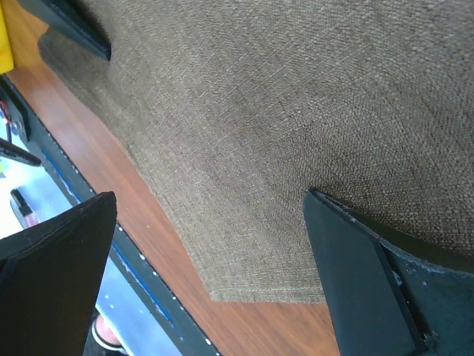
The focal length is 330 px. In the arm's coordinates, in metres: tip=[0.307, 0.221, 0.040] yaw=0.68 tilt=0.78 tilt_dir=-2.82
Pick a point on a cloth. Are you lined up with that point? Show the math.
Cloth: pixel (269, 76)
Going straight down, the gripper lands at: (252, 166)
Error right in the image ≈ 0.004 m
Error up in the image ≈ 0.049 m
Image right, in the arm's axes = (cos(yaw), sin(yaw)) = (cos(0.68), sin(0.68)) = (0.778, 0.629)
Image up, in the arm's axes = (-sin(yaw), cos(yaw)) = (-0.629, 0.778)
Move = error right × image right + error up × image up = 0.004 × (0.778, 0.629) + 0.049 × (-0.629, 0.778) = (-0.028, 0.041) m
Goal = tip + move = (0.307, 0.221) + (-0.028, 0.041) = (0.279, 0.262) m
Length of the move = √((-0.028)² + 0.041²) = 0.050 m
Lined up (within 0.02 m)? 0.050 ≥ 0.02, so no
